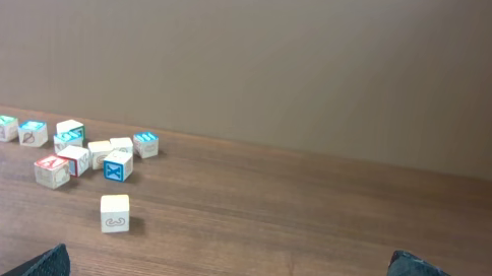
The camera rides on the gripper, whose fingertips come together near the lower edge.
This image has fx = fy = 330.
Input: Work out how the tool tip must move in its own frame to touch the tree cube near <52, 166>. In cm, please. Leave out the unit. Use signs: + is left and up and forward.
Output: 22.8, -12.8, 29.7
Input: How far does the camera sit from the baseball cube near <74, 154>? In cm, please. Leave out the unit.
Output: 45.1
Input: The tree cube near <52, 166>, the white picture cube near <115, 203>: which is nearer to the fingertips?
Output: white picture cube
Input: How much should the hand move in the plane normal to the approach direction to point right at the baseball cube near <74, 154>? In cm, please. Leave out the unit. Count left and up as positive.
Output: 21.4, -12.8
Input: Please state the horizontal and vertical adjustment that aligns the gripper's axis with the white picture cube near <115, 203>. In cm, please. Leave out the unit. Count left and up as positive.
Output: 12.8, -14.0
